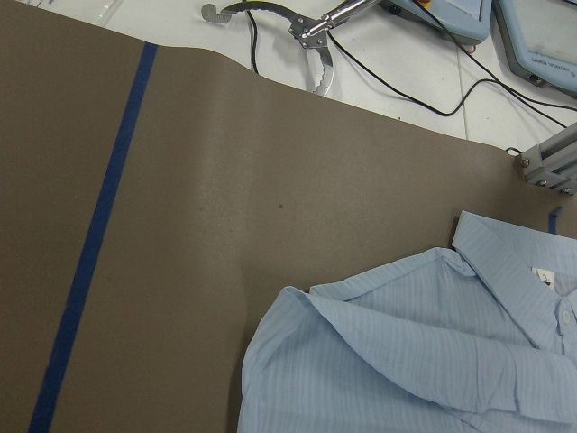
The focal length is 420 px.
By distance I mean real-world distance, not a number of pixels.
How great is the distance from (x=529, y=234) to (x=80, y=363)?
387mm

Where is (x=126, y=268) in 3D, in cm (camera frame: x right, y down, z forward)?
(-10.3, 3.1, 26.5)

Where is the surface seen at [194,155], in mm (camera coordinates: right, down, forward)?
(-70, -47, 310)

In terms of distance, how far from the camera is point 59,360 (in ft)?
0.770

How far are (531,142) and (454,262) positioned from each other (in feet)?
1.244

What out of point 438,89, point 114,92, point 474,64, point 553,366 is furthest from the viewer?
point 474,64

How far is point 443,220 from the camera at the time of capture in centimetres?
36.9

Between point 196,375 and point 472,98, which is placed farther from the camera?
point 472,98

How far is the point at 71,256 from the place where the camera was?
25.7 cm

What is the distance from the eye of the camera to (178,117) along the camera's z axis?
1.040 ft

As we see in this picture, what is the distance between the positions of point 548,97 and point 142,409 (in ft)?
2.417

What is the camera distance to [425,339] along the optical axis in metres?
0.315

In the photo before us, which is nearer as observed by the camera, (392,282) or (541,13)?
(392,282)

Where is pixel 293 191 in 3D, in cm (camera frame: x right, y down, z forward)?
(0.4, -2.1, 32.9)

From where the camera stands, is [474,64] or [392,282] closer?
[392,282]

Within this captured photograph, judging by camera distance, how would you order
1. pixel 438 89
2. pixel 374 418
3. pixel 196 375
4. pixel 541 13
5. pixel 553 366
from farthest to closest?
1. pixel 541 13
2. pixel 438 89
3. pixel 553 366
4. pixel 374 418
5. pixel 196 375

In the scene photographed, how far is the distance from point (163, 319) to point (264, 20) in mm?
418

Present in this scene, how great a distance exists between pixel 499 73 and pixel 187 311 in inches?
24.60

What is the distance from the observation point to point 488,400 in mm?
316

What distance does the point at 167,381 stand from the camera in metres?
0.249

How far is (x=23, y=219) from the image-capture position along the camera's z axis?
0.840 feet

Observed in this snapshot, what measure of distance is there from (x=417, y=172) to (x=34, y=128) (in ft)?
0.997

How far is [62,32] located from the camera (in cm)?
31.2
